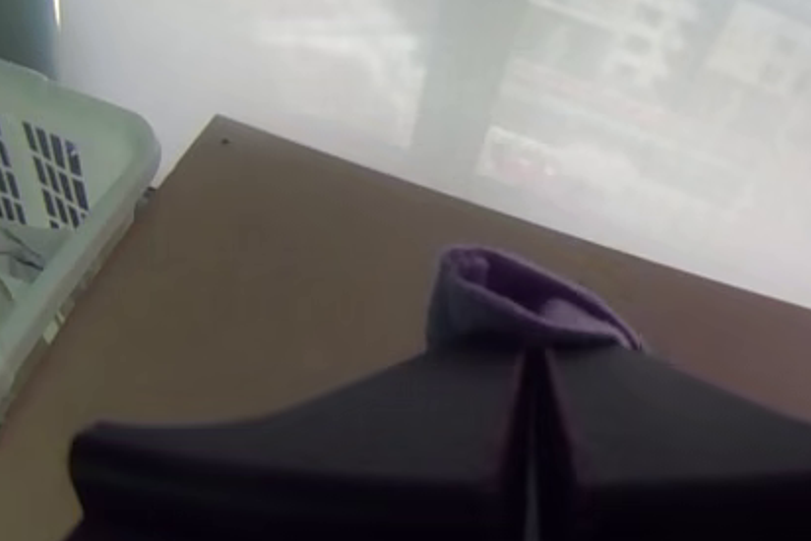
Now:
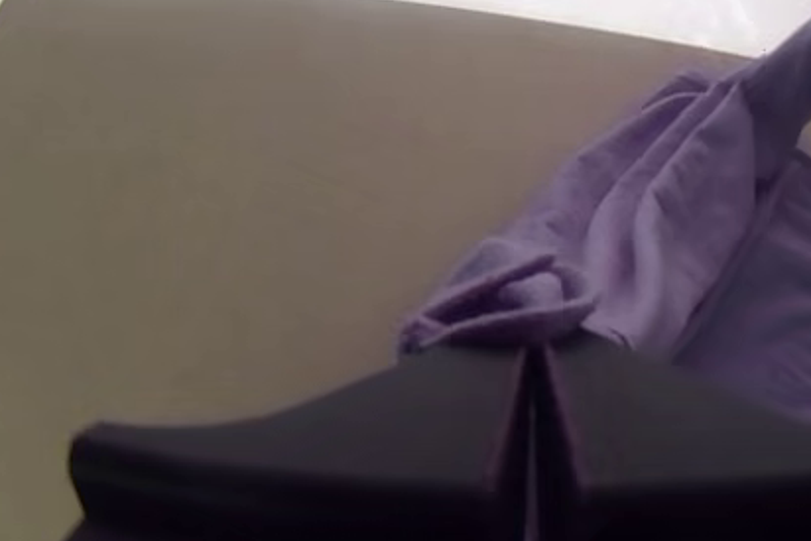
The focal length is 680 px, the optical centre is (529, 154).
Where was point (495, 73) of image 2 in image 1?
[686, 339]
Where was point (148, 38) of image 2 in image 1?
[339, 229]
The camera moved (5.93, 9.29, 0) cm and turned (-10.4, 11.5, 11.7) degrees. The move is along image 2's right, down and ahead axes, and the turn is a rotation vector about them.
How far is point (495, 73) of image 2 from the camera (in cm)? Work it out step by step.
In image 1: (686, 339)
Lens distortion: too large to triangulate
Depth ≈ 51.4 cm
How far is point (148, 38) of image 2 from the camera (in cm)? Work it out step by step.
In image 1: (339, 229)
Lens distortion: too large to triangulate
Depth ≈ 44.0 cm
